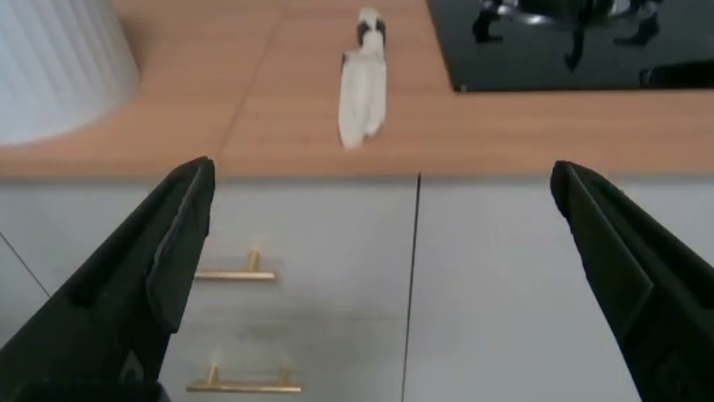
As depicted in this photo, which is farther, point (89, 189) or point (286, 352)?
point (286, 352)

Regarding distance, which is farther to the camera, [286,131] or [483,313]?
[483,313]

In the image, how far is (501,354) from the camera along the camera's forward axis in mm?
589

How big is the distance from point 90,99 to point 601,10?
1.859 ft

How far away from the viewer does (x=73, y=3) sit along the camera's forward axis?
0.33 metres

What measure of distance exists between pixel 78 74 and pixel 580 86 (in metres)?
0.44

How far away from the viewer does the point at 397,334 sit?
54.7 centimetres

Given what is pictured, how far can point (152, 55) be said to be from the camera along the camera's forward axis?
19.05 inches

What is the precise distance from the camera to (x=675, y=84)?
415mm

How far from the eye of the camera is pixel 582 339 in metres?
0.56

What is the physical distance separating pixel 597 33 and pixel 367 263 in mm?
372

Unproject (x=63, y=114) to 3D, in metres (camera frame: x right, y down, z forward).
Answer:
(-0.238, -0.070, 0.352)

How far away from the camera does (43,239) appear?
1.358ft

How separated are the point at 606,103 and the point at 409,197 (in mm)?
202

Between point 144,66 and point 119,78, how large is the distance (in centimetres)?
8.2

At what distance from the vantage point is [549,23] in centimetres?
52.5

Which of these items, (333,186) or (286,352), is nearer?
(333,186)

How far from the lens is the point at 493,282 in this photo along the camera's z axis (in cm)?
46.8

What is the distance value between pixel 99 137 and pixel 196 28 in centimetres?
24.6

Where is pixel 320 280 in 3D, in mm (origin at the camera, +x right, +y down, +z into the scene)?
(-39, 83, 467)

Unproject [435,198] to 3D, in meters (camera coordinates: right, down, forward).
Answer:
(0.066, -0.002, 0.376)
